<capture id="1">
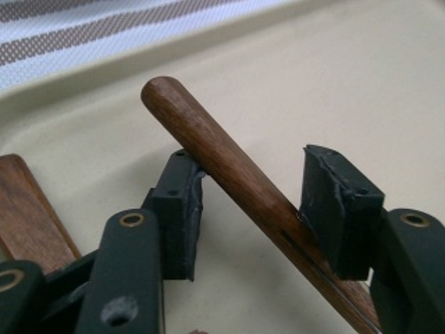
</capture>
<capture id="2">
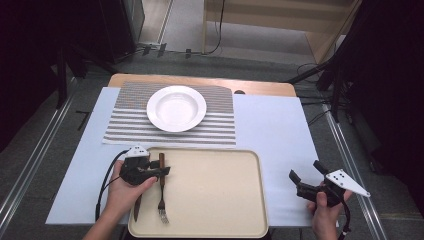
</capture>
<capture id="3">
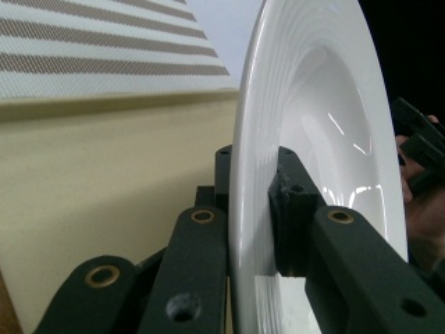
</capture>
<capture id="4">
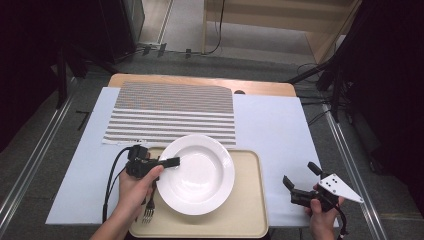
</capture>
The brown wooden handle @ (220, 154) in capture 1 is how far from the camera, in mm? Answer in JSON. {"estimate_mm": 88}
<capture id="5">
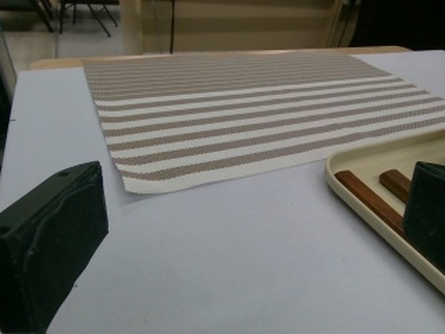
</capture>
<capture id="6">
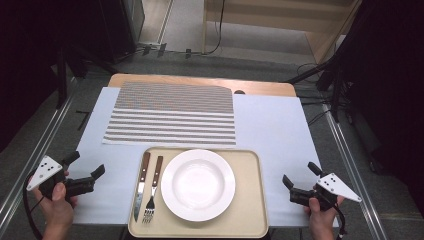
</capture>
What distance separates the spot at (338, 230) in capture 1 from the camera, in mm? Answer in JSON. {"estimate_mm": 74}
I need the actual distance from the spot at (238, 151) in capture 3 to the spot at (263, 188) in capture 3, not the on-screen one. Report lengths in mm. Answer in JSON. {"estimate_mm": 15}
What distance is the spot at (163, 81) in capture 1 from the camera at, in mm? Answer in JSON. {"estimate_mm": 90}
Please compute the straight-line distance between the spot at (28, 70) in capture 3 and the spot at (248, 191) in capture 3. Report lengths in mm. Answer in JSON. {"estimate_mm": 140}
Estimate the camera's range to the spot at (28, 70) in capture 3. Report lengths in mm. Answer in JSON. {"estimate_mm": 151}
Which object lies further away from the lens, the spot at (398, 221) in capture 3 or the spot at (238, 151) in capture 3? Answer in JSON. {"estimate": "spot at (398, 221) in capture 3"}
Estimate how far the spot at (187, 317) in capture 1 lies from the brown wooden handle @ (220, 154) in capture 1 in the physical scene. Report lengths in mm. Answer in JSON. {"estimate_mm": 54}
